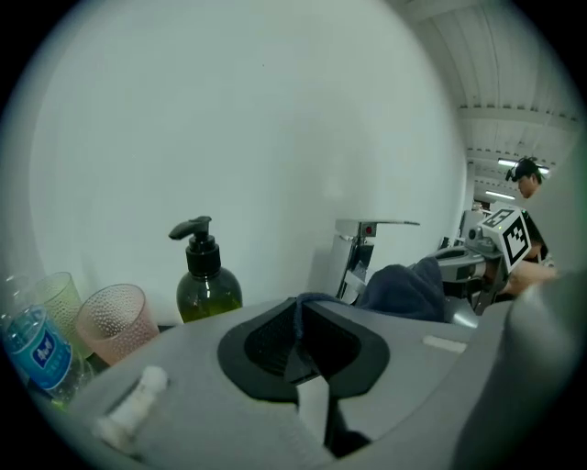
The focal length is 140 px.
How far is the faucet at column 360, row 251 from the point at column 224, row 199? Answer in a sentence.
Going straight from the faucet at column 360, row 251 to the point at column 224, row 199 covers 182 millimetres.
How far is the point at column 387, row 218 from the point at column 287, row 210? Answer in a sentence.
Going straight from the point at column 387, row 218 to the point at column 287, row 210 covers 268 millimetres.
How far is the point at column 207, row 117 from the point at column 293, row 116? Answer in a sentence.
Going straight from the point at column 207, row 117 to the point at column 293, row 116 covers 111 millimetres.
